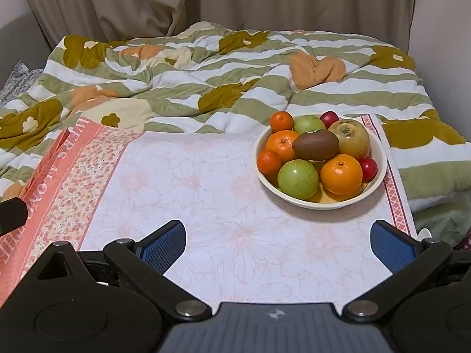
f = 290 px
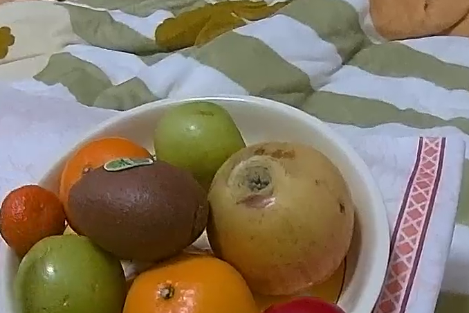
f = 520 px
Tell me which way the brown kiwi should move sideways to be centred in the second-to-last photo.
left

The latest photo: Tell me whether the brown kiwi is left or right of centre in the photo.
left

